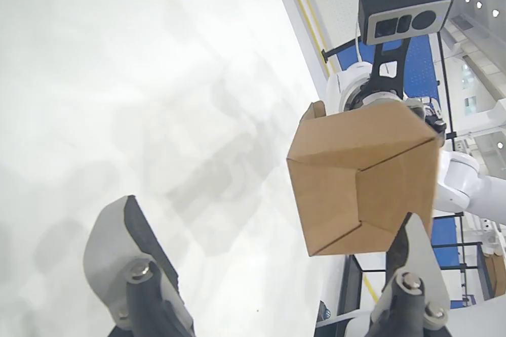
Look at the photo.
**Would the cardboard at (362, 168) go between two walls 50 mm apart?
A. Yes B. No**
B

